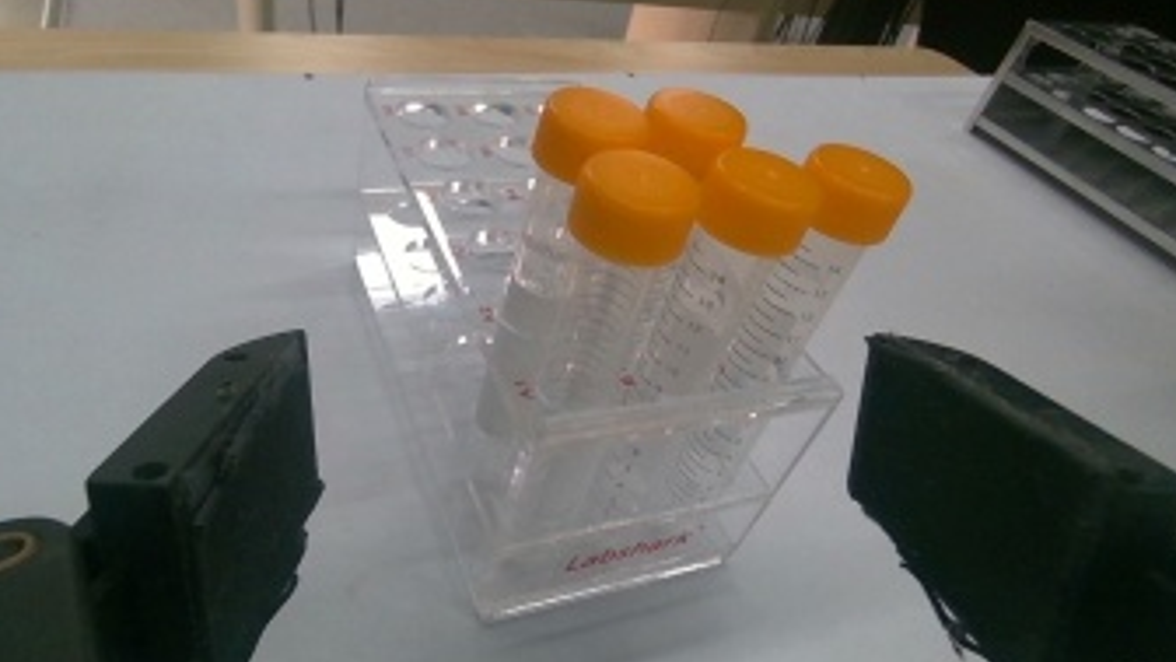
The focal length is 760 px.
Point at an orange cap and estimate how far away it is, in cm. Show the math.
Position in the image: (635, 208)
Edge pixels: (575, 191), (692, 225)
Apparent size = √((692 − 575)² + (225 − 191)²) = 122 px
Real size ≈ 2.0 cm
Depth = focal length × real size / apparent size = 760 × 2.0 / 122 = 12.5 cm
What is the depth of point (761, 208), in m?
0.13
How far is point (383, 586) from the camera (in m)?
0.20
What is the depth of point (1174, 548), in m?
0.07
